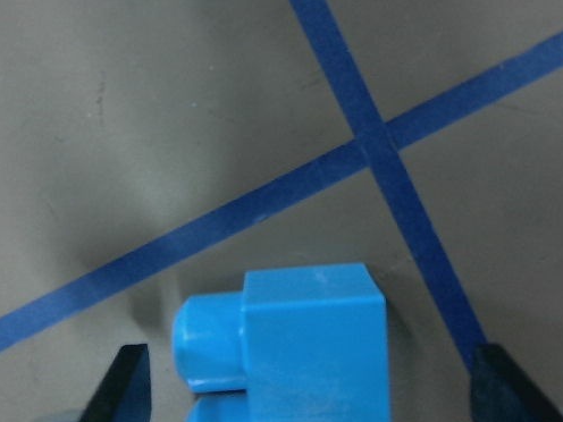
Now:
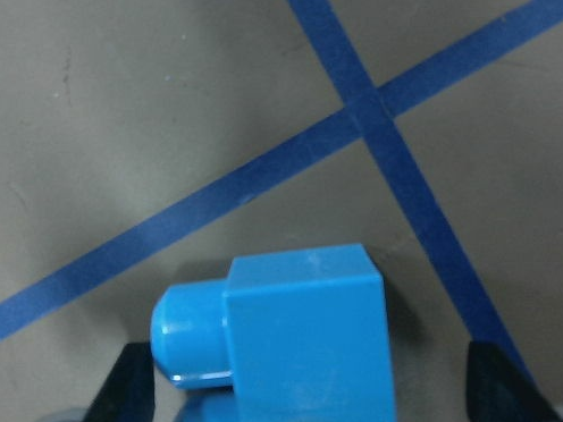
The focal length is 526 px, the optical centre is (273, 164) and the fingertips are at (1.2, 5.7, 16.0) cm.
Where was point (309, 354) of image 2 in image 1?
[316, 364]
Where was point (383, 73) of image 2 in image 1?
[391, 109]
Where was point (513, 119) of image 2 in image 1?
[506, 157]
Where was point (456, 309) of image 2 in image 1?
[446, 325]
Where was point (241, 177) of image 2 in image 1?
[257, 198]
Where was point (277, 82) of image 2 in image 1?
[295, 113]
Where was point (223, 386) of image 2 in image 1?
[236, 390]
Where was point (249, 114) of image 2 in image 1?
[267, 140]
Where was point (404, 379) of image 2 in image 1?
[395, 388]
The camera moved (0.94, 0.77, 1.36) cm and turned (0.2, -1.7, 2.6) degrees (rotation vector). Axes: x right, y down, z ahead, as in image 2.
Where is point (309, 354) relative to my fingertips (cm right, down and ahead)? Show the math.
Same point in image 1: (316, 364)
Lens distortion: small
Without the rotation = (316, 364) rotated by (-0.2, 1.7, -2.6) degrees = (341, 364)
Shift in x = 341 - 309 = 32 px
Pixels from centre = 341 - 273 = 68 px
Depth = (focal length × move right - pixels from centre × move ahead) / shift = (526 × 0.94 - 68 × 1.36) / 32 = (494.44 - 92.48) / 32 = 401.96 / 32 = 12.6 cm
Right of the camera = (x - centre x) × depth / focal length = (309 - 273) × 12.6 / 526 = 0.9 cm
Down from the camera = (y - centre y) × depth / focal length = (354 - 164) × 12.6 / 526 = 4.6 cm
From the fingertips = (right, down, depth) - fingertips = (0.9, 4.6, 12.6) - (1.2, 5.7, 16.0) = (-0.3, -1.1, -3.4) cm
If I closed now, would that point be between the fingertips? maybe
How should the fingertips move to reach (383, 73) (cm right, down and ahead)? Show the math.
Same point in image 1: (391, 109)
Lens distortion: small
Without the rotation = (391, 109) rotated by (-0.2, 1.7, -2.6) degrees = (405, 105)
Shift in y = 105 - 73 = 32 px
Pixels from centre = 105 - 164 = -59 px
Depth = (focal length × move down - pixels from centre × move ahead) / shift = (526 × 0.77 - (-59) × 1.36) / 32 = (405.02 - (-80.24)) / 32 = 485.26 / 32 = 15.2 cm
Right of the camera = (x - centre x) × depth / focal length = (383 - 273) × 15.2 / 526 = 3.2 cm
Down from the camera = (y - centre y) × depth / focal length = (73 - 164) × 15.2 / 526 = -2.6 cm
From the fingertips = (right, down, depth) - fingertips = (3.2, -2.6, 15.2) - (1.2, 5.7, 16.0) = (2.0, -8.3, -0.8) cm
If I closed now, would that point be between the fingertips? no
